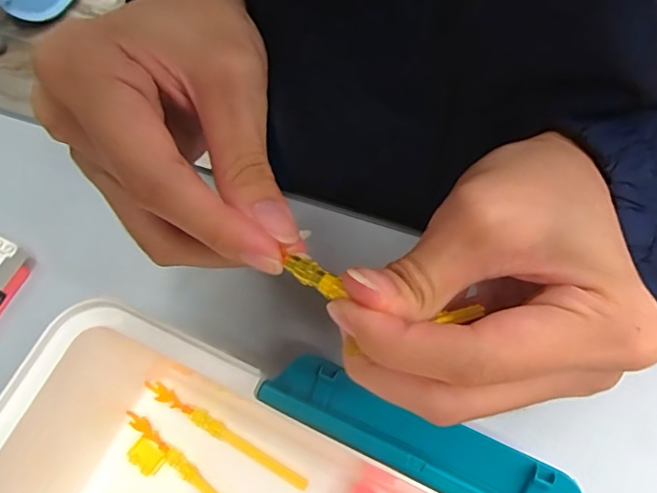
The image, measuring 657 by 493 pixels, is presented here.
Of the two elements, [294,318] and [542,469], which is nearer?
[542,469]

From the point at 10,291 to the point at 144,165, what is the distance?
19.7 cm

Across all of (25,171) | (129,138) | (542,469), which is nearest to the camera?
(129,138)

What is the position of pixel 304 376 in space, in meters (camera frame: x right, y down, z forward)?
(-0.010, 0.054, 0.212)

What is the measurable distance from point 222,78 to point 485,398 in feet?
0.41

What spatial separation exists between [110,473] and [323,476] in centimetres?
10.1

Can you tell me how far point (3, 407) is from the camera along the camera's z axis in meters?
0.20

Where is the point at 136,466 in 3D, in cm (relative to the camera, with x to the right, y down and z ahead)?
(-9.1, 10.5, 24.2)

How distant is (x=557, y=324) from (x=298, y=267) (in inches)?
2.93

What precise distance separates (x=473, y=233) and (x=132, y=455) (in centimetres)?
19.4

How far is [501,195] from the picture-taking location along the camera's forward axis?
15.0 cm

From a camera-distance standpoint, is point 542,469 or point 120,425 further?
point 120,425

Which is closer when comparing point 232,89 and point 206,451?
point 232,89

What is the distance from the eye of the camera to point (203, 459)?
9.72 inches

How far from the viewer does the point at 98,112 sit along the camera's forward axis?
15.1 cm

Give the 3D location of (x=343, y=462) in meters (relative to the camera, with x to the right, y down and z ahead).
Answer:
(0.007, 0.102, 0.239)

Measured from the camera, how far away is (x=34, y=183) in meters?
0.48

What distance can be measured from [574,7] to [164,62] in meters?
0.13

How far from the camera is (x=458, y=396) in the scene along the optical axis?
14.8 cm

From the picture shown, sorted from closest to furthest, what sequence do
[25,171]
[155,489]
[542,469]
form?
[542,469] < [155,489] < [25,171]

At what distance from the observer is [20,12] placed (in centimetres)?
119.7

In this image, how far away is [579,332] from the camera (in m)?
0.13

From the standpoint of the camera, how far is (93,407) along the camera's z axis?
0.24 meters
